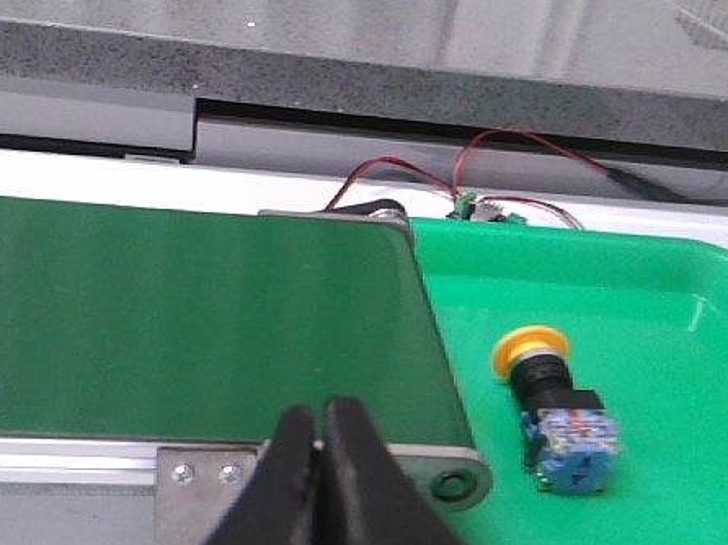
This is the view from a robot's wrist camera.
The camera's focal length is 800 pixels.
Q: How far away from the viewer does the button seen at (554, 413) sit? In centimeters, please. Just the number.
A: 36.1
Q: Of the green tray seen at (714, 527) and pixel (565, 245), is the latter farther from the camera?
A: Yes.
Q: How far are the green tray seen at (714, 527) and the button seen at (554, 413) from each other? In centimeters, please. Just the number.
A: 8.0
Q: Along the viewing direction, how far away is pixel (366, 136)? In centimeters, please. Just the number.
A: 57.3
